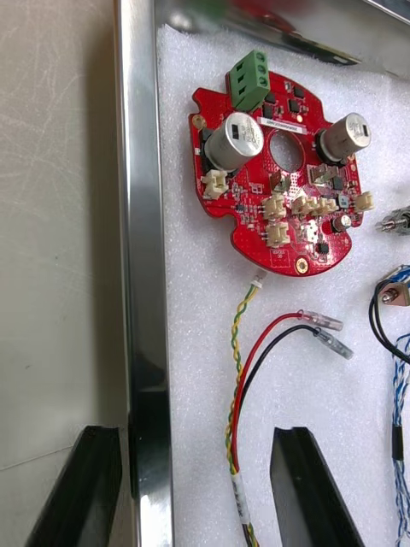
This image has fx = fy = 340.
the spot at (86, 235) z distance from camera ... 11.9 cm
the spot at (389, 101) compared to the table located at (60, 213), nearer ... The table located at (60, 213)
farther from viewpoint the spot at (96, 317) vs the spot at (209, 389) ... The spot at (209, 389)
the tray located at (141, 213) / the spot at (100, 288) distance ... 3.2 cm
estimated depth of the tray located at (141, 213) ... 11.1 cm
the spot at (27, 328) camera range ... 11.1 cm
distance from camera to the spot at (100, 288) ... 12.1 cm
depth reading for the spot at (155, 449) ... 11.1 cm
